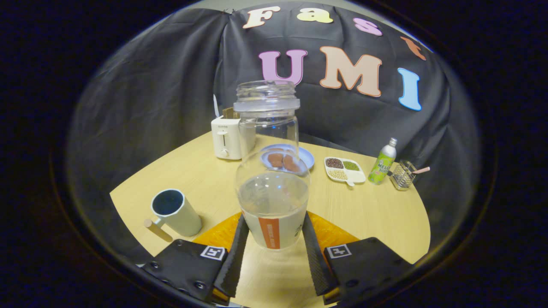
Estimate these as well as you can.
How far from the camera would you say the spot at pixel (355, 148) is? 29.2 inches
How far from the camera would you say the spot at pixel (196, 66) is? 23.8 inches
How far from the camera would you say the spot at pixel (219, 101) is? 35.8 inches
How far from the camera would you say the spot at pixel (314, 57) is? 21.4 inches
How far from the camera would you say the spot at pixel (352, 172) is? 18.1 inches
How far from the camera would you say the spot at pixel (382, 103) is? 20.6 inches
Compute the depth of the spot at pixel (378, 113) in camera coordinates. 22.3 inches
